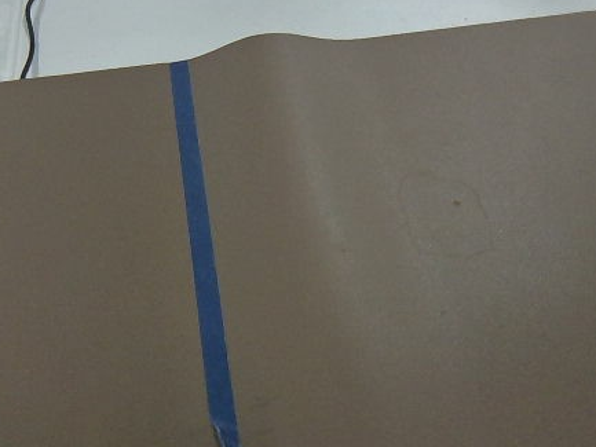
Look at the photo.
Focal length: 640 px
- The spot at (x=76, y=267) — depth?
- Somewhere near 28.0 cm.
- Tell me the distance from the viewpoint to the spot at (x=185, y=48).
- About 49.9 cm.
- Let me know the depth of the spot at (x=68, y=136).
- Maybe 32.0 cm.
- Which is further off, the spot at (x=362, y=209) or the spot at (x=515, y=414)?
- The spot at (x=362, y=209) lies farther out.
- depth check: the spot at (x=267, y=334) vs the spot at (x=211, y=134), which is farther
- My answer is the spot at (x=211, y=134).
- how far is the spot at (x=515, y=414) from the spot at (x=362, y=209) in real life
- It's about 10.9 cm.
